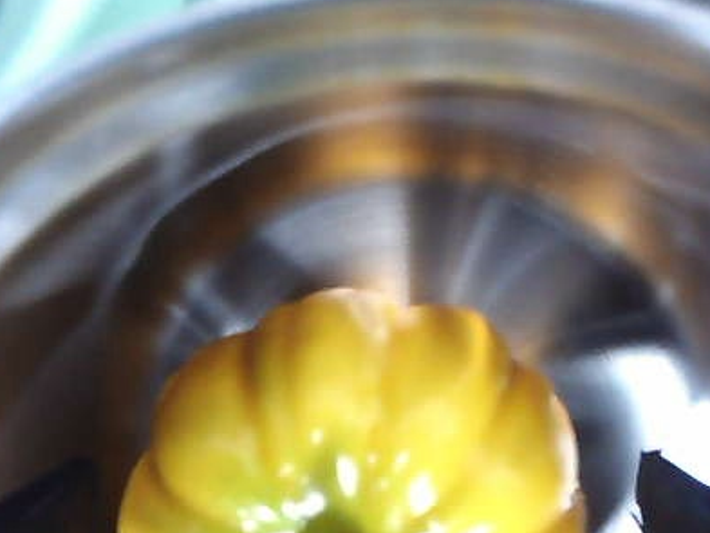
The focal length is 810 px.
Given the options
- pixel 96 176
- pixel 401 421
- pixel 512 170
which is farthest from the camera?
pixel 512 170

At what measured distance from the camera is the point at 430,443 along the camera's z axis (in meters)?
0.115

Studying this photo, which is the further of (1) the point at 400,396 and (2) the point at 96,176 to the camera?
(2) the point at 96,176

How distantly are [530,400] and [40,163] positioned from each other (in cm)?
8.6

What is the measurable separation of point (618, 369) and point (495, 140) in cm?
6.1

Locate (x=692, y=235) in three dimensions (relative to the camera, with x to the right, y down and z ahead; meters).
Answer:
(0.070, -0.006, 0.169)

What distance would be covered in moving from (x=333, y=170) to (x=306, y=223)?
0.046 feet

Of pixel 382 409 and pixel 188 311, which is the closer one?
pixel 382 409

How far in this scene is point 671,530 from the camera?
0.108 metres

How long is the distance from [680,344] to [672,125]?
52 mm

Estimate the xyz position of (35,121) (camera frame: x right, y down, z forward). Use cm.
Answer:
(-4.9, -2.2, 12.7)

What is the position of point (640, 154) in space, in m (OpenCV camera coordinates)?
(0.056, -0.022, 0.160)

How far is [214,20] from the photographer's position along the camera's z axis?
12.2 cm

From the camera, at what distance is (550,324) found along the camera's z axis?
0.591 ft

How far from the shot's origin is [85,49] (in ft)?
0.431

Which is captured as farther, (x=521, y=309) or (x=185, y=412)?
(x=521, y=309)

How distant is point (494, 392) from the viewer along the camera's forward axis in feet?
0.390

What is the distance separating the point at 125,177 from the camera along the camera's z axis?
0.471 ft

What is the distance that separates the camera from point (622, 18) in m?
0.138

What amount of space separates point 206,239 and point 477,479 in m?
0.077

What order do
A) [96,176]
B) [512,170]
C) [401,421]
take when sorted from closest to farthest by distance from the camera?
[401,421] < [96,176] < [512,170]

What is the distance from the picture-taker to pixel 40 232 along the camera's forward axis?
14.1 centimetres

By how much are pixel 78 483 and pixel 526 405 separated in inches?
2.59
